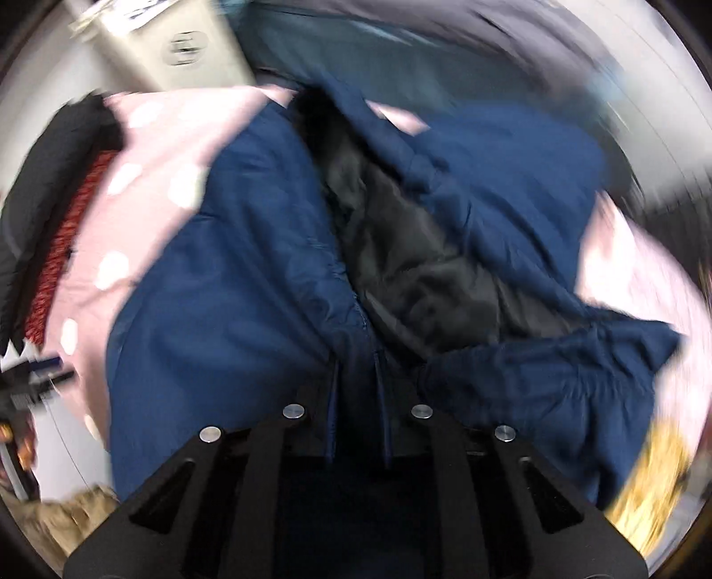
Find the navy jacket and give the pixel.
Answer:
(232,285)

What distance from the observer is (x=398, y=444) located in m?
0.073
